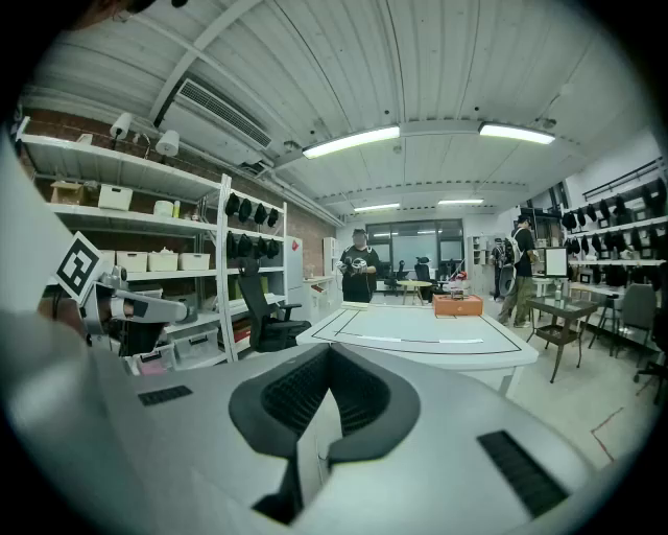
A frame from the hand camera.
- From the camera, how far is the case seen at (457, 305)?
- 26.0 inches.
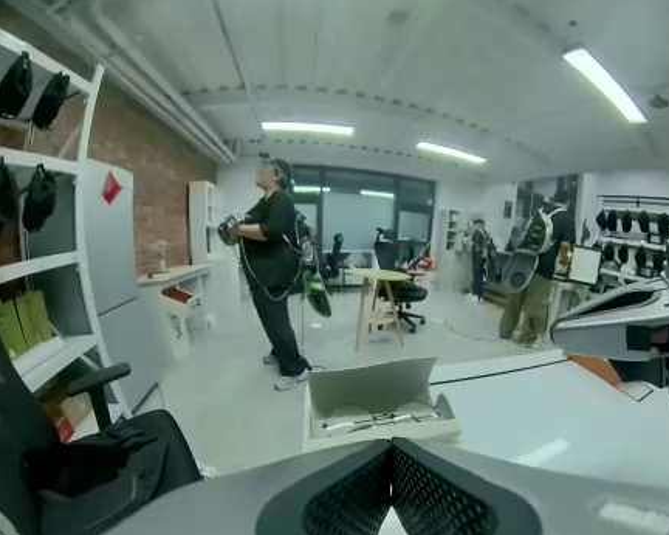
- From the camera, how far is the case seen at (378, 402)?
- 10.1 inches.
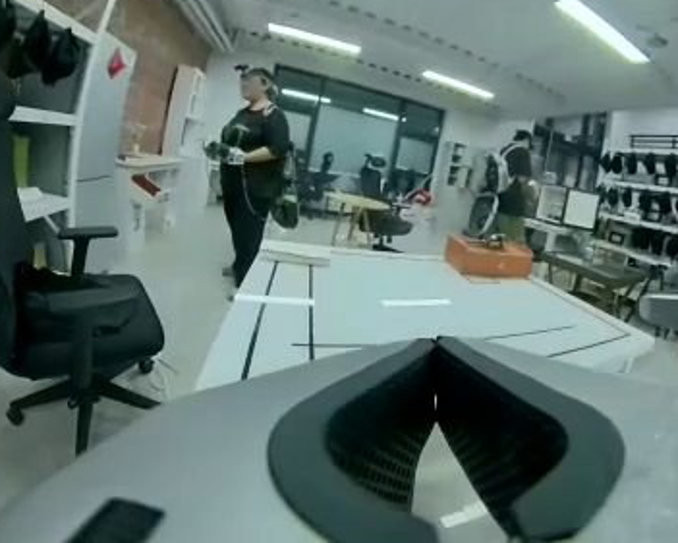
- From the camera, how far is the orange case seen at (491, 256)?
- 30.1 inches.
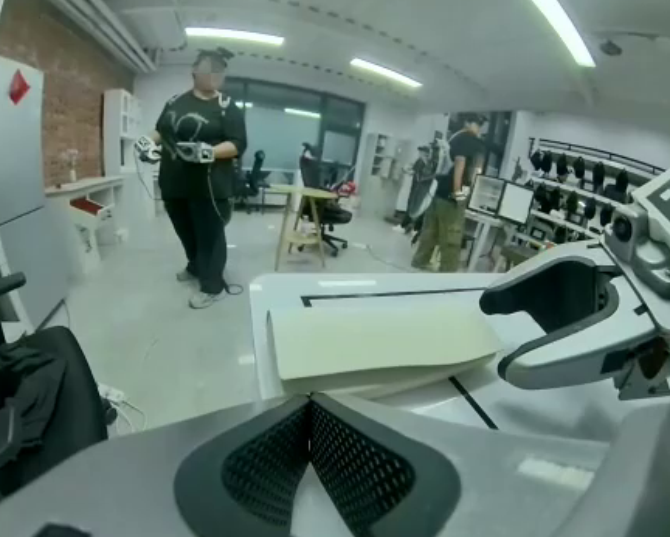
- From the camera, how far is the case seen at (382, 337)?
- 5.7 inches.
